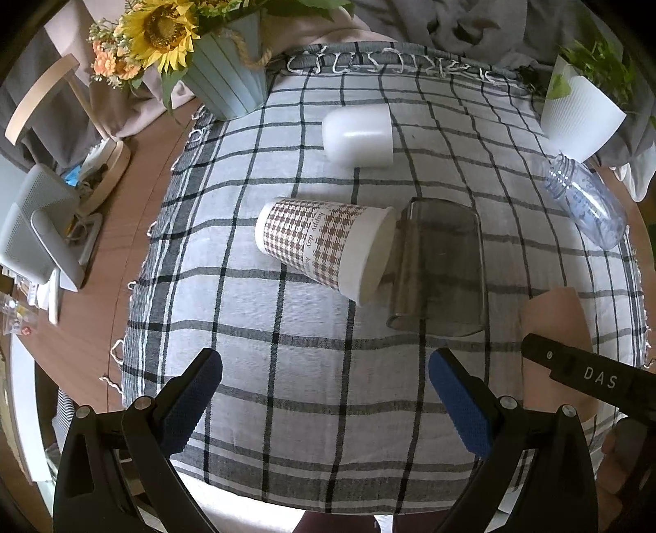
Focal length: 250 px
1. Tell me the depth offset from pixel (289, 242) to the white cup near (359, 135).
1.0 in.
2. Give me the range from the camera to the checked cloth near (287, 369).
7.7 in.
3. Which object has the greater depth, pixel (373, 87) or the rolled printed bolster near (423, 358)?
I can't spot any rolled printed bolster.
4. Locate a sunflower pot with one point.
(226, 78)
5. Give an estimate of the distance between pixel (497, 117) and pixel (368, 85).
8.3 in.
